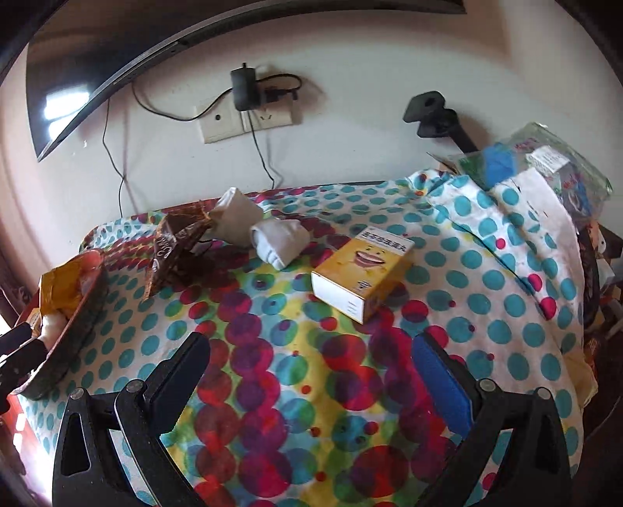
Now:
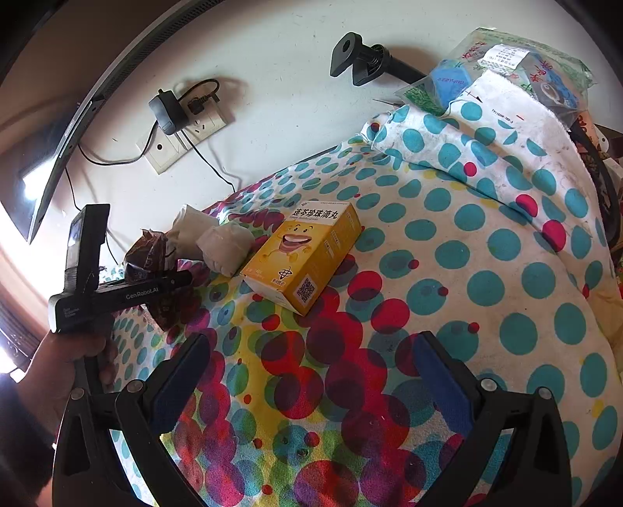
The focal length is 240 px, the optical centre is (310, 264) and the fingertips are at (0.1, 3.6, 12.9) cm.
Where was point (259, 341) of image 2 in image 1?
[319, 338]
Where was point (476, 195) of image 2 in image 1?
[500, 264]
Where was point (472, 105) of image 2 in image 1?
[512, 192]
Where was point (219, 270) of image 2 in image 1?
[271, 261]
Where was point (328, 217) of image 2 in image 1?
[397, 248]
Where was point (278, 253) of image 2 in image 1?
[354, 265]
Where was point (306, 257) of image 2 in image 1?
[382, 276]
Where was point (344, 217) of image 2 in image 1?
[409, 252]
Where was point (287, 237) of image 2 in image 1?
[361, 254]
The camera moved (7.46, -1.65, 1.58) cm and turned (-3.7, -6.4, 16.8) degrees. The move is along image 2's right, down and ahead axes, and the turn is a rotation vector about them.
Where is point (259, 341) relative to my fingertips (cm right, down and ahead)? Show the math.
In image 1: (319, 338)
Lens distortion: small
Corrected for the turn = (319, 338) rotated by (3.7, 6.4, -16.8) degrees = (364, 313)
Parallax in x = 364 - 259 = 105 px
Pixels from centre = 364 - 310 = 54 px
Depth = (focal length × move right - pixels from centre × move ahead) / parallax = (240 × 7.46 - 54 × 1.58) / 105 = (1790.4 - 85.32) / 105 = 1705.08 / 105 = 16.2 cm
Right of the camera ≈ -3.6 cm
Down from the camera ≈ 5.5 cm
From the fingertips = (right, down, depth) - fingertips = (-3.6, 5.5, 16.2) - (0.1, 3.6, 12.9) = (-3.7, 1.9, 3.3) cm
Would closing now pinch that exact spot? no
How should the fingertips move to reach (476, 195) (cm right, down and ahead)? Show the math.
In image 1: (500, 264)
Lens distortion: too large to triangulate
Depth ≈ 14.9 cm
Right of the camera ≈ 13.0 cm
Down from the camera ≈ -5.4 cm
From the fingertips = (right, down, depth) - fingertips = (13.0, -5.4, 14.9) - (0.1, 3.6, 12.9) = (12.9, -9.0, 2.0) cm
Would closing now pinch that exact spot? no
